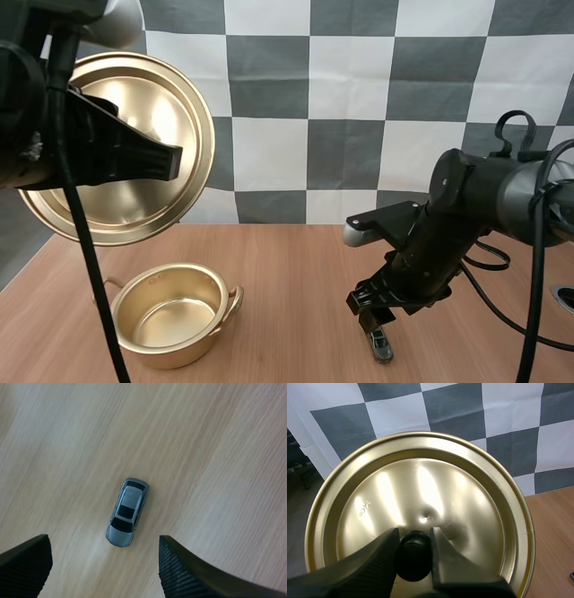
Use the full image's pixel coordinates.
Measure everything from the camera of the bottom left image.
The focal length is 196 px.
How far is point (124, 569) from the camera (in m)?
0.205
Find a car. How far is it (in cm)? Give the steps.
Location: (128, 512)
Endpoints: (116, 546), (138, 480)
Apparent span = √((138 - 116)² + (546 - 480)²) = 70 px
True span ≈ 6.7 cm
Depth = focal length × true span / apparent span = 196 × 6.7 / 70 = 18.8 cm
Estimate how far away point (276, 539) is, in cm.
19.6
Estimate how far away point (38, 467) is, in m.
0.203
